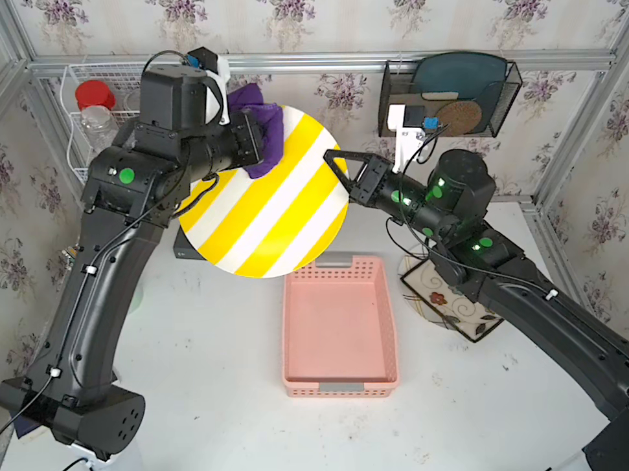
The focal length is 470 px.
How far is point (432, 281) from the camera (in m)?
1.054
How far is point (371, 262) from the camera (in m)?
1.008
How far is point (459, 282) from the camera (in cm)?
56.0
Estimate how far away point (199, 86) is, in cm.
47.7
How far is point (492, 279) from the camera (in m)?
0.532
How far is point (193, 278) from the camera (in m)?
1.080
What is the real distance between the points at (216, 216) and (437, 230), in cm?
31.0
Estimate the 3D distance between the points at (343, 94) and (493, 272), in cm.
65.7
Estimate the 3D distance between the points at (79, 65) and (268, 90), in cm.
38.4
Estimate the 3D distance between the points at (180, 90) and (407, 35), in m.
0.657
